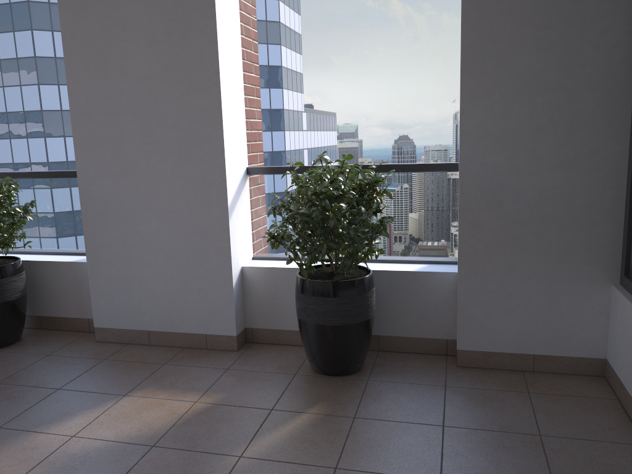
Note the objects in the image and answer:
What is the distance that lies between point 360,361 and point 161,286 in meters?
1.33

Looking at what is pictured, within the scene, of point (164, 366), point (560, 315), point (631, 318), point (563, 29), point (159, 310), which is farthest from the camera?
point (159, 310)

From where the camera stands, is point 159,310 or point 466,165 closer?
point 466,165

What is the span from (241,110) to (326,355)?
1564 millimetres

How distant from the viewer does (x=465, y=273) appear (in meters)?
2.92

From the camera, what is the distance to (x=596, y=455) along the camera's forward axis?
2.17 m

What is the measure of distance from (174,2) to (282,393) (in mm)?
2205

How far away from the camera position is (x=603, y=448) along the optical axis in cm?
221

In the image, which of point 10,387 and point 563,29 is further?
point 10,387

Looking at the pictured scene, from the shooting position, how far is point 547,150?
2711 mm

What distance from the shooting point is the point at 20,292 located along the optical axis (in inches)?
141

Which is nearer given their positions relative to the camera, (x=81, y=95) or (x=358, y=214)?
(x=358, y=214)

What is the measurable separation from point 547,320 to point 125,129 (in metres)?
2.61

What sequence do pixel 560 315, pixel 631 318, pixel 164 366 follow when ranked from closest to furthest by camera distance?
pixel 631 318 → pixel 560 315 → pixel 164 366

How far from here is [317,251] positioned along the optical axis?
2755mm

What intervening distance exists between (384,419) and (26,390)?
74.6 inches

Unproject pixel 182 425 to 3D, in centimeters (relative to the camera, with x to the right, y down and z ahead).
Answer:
(-61, 86, 250)

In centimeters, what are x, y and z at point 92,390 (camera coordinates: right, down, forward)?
(-118, 81, 289)

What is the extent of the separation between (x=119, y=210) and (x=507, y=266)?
2.29 metres

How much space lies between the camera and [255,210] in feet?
11.6

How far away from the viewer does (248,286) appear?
3419 millimetres

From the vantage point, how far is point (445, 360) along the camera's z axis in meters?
3.11

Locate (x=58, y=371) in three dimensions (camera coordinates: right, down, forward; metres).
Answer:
(-1.48, 0.77, 3.15)
